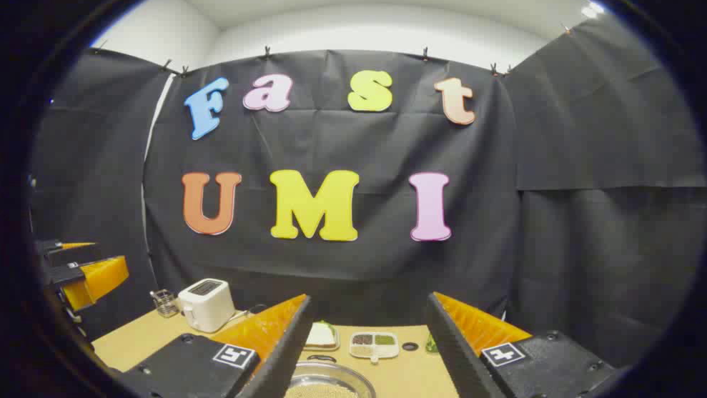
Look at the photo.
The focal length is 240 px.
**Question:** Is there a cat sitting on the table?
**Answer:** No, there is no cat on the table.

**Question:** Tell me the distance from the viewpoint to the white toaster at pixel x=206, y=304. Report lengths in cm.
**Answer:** 56.7

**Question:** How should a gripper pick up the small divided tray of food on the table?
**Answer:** Keep it level to avoid spills

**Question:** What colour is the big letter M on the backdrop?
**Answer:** Yellow

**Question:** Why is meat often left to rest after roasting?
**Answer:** Resting lets the juices settle back through the meat so it stays moist when cut.

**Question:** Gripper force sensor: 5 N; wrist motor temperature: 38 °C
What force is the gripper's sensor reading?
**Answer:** 5 N

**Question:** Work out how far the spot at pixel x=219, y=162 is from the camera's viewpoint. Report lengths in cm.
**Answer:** 86.0

